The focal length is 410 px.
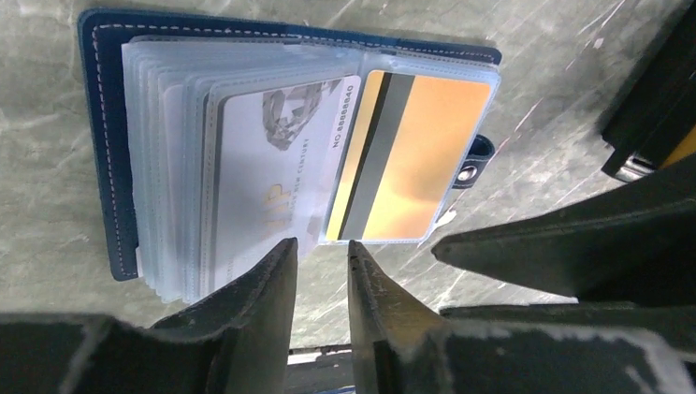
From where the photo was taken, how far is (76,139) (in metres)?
0.121

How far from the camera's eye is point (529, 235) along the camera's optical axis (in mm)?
157

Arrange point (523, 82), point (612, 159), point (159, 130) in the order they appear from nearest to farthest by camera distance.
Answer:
point (159, 130) → point (523, 82) → point (612, 159)

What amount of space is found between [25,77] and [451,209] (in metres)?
0.217

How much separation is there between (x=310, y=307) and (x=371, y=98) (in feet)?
0.489

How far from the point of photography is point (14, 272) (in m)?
0.140

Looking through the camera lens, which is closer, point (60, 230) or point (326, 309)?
point (60, 230)

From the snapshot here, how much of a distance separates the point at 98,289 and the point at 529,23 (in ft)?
0.720

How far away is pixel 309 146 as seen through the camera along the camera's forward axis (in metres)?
0.140

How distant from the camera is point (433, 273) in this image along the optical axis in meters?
0.304

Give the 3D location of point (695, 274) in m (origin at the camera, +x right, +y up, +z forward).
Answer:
(0.126, -0.028, 0.147)

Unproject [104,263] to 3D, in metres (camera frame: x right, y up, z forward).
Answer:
(-0.096, -0.026, 0.156)

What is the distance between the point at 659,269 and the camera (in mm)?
158

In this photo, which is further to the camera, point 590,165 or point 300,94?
point 590,165

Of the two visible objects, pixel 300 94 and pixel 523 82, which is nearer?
pixel 300 94

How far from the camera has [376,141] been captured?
165 millimetres

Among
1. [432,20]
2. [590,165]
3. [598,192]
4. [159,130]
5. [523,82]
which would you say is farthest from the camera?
[598,192]

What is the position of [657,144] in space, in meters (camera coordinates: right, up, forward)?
(0.187, 0.032, 0.246)

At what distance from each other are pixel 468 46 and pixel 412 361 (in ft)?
0.534

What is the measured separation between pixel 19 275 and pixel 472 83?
18.5 cm

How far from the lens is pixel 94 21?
10.2 centimetres

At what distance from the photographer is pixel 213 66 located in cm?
10.7

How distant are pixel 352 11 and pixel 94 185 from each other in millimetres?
106
